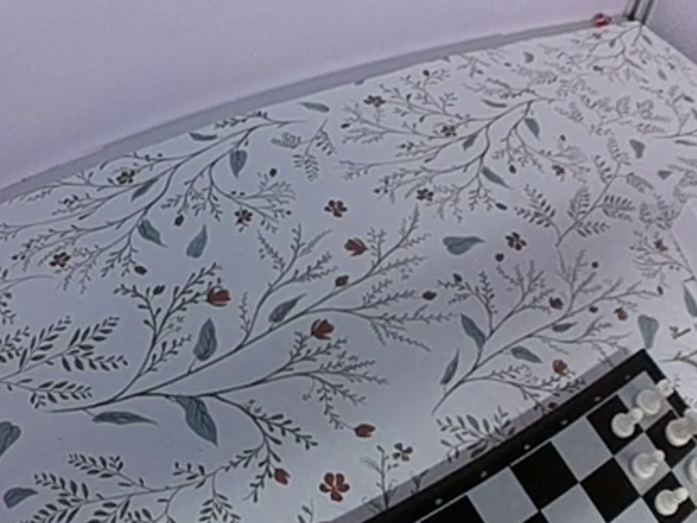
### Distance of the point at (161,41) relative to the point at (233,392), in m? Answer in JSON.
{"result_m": 0.299}

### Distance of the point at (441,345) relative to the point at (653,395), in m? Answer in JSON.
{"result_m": 0.151}

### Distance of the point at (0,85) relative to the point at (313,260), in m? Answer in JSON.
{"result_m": 0.286}

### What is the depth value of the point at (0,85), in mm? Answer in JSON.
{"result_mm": 384}

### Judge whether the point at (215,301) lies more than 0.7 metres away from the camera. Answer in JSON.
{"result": false}

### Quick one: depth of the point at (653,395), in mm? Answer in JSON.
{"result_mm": 341}

